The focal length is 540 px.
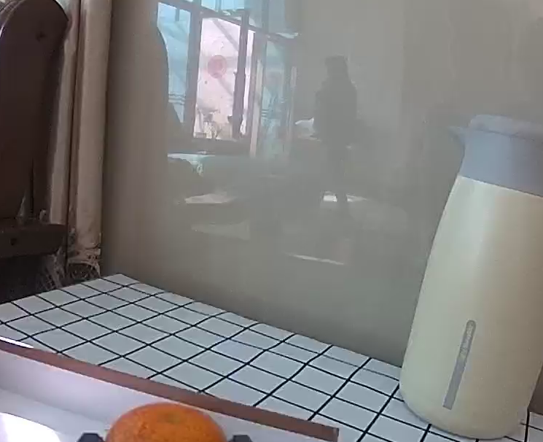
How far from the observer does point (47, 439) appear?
1.082 feet

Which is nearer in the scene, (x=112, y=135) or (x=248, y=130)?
(x=248, y=130)

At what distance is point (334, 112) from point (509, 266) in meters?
0.281

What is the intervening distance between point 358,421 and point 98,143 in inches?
20.70

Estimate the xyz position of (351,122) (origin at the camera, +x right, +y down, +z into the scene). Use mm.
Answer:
(92, -112, 604)

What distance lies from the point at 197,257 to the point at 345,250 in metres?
0.206

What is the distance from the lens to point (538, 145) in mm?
402

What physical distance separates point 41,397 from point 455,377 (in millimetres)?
335

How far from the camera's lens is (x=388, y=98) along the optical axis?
582 millimetres

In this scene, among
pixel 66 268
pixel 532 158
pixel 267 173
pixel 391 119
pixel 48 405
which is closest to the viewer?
pixel 48 405

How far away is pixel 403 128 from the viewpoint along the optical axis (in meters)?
0.577

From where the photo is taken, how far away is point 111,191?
0.778 meters

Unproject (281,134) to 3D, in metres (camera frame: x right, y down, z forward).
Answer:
(0.014, -0.103, 0.646)

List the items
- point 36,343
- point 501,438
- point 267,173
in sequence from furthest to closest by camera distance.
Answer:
point 267,173, point 36,343, point 501,438

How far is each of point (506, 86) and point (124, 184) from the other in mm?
524

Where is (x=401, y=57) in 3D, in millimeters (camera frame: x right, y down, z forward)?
(147, -181, 570)

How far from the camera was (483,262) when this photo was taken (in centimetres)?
41.9

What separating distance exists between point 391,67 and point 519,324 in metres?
0.305

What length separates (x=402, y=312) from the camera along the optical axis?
587mm

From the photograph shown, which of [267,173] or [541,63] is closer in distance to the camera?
[541,63]

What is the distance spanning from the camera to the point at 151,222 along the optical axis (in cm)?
74.7

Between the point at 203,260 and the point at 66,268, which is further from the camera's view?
the point at 66,268

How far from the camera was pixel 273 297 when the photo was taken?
0.663 m
